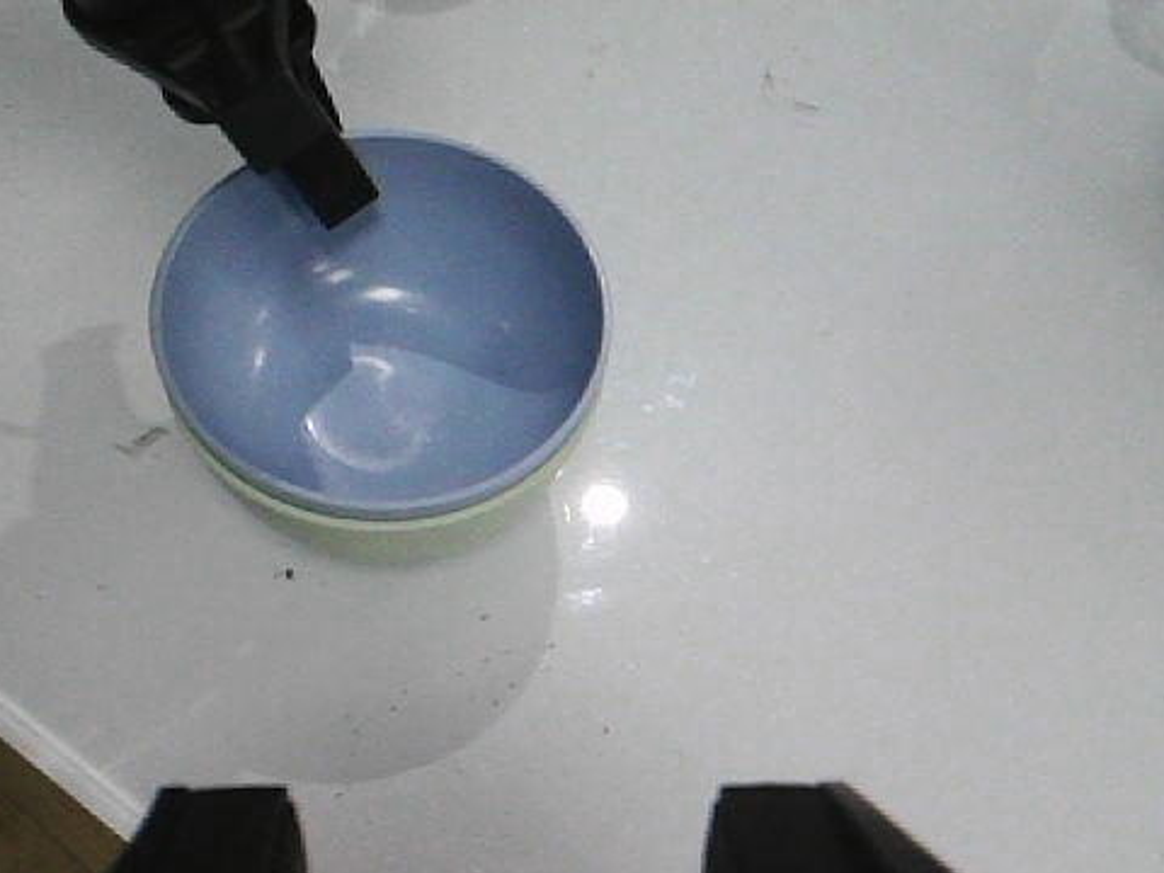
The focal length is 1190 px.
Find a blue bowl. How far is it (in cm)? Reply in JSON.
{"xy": [391, 364], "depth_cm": 40.8}
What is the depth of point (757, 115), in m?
0.509
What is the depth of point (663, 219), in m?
0.476
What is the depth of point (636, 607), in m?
0.387
